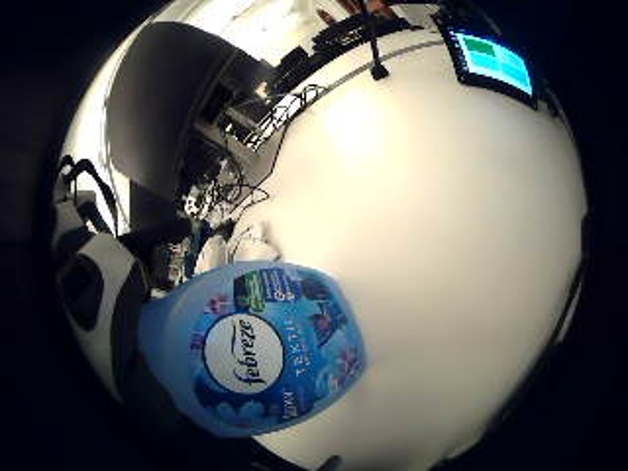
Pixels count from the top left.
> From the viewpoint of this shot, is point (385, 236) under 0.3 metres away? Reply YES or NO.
YES.
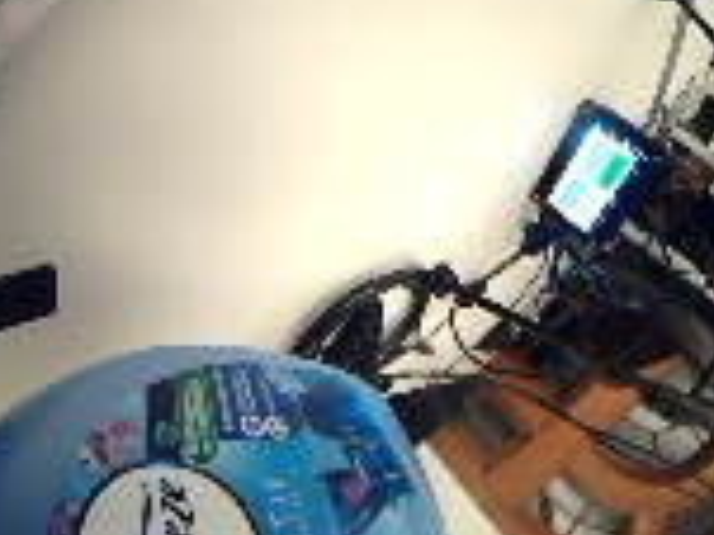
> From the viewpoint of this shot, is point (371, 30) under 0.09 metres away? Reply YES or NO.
NO.
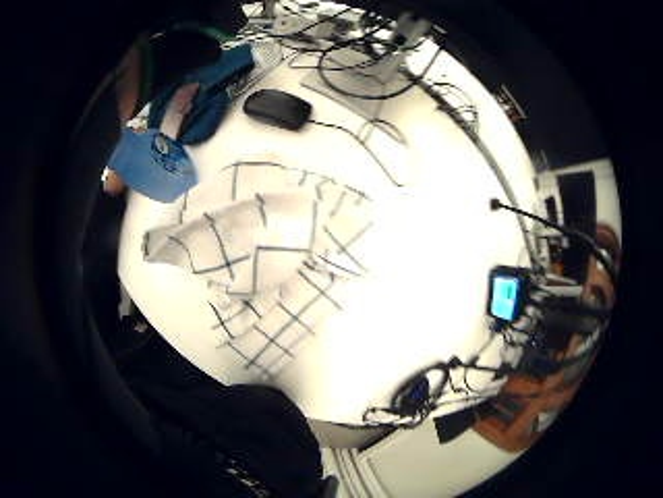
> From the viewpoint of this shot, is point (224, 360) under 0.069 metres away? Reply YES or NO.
NO.
